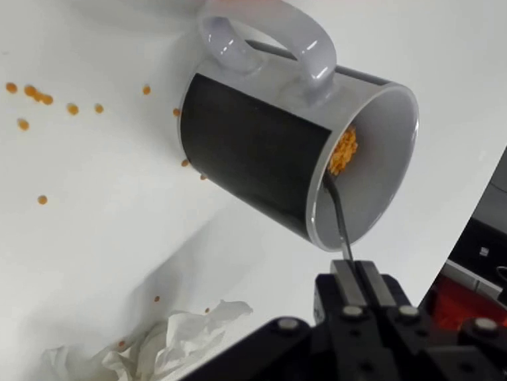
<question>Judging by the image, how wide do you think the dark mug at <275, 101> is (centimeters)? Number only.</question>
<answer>12.8</answer>
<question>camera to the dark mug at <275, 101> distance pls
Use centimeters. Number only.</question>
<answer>20.7</answer>
